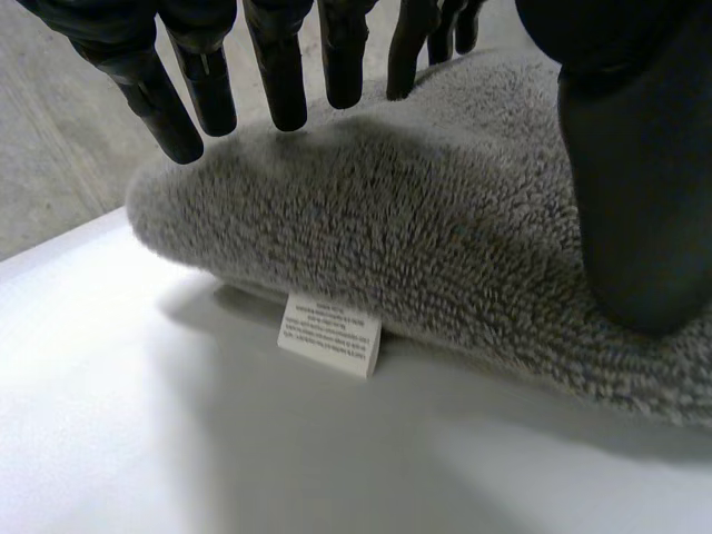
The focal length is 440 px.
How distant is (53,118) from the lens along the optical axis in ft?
1.768

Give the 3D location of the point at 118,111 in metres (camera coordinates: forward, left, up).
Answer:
(0.581, 0.320, 0.213)

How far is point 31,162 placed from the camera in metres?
0.534

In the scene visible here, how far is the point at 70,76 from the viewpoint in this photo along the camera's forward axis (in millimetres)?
542

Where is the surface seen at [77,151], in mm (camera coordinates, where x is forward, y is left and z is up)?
(561, 363, 154)

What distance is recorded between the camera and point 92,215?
584 millimetres

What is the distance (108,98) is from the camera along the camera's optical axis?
0.571 metres

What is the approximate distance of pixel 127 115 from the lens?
0.589 metres

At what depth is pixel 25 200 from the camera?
1.760 feet

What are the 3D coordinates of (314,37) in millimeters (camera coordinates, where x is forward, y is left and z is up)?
(742, 73, 399)

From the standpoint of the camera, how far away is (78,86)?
54.9cm

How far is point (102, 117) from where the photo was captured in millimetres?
571
